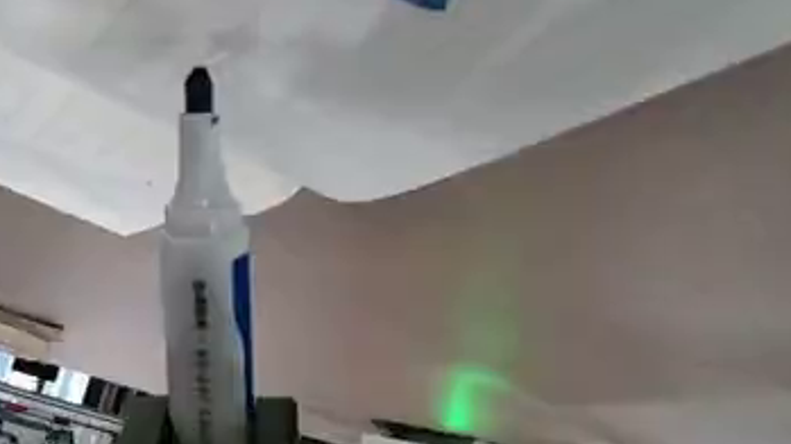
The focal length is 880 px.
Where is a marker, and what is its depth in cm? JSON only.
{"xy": [207, 241], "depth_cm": 13.2}
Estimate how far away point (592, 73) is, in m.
0.135
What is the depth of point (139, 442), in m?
0.129
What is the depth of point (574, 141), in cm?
17.1
